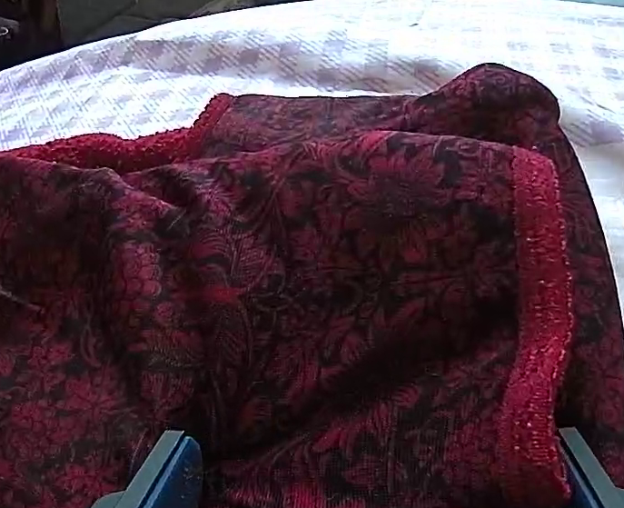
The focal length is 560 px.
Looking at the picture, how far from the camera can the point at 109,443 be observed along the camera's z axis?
0.402 ft

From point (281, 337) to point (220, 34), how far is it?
0.927ft

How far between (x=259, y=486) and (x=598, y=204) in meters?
0.159

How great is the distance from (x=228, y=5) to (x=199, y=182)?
102.7 cm

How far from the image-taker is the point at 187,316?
0.137 meters

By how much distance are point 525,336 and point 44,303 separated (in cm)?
13.3

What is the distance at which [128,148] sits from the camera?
9.24 inches

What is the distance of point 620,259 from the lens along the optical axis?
0.171 m

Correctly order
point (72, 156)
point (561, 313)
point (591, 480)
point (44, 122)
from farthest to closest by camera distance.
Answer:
1. point (44, 122)
2. point (72, 156)
3. point (561, 313)
4. point (591, 480)

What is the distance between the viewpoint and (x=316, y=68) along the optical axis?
0.298 metres

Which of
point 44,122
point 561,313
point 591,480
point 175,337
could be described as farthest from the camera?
point 44,122

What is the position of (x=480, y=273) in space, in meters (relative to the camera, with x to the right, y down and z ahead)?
(0.037, 0.004, 0.119)

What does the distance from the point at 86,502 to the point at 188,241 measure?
0.237ft

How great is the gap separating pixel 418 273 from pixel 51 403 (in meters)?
0.099

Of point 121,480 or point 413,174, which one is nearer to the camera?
point 121,480

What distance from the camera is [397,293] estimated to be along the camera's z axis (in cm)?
12.5

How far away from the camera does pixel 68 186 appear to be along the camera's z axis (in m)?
0.171

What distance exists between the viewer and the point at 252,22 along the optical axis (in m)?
0.360

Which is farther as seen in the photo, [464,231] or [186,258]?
[186,258]

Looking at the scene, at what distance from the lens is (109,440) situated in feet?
0.402

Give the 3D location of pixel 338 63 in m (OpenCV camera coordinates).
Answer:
(0.013, -0.104, 0.295)

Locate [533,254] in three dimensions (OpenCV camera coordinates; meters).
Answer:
(0.048, 0.000, 0.116)

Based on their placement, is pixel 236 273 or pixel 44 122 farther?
pixel 44 122
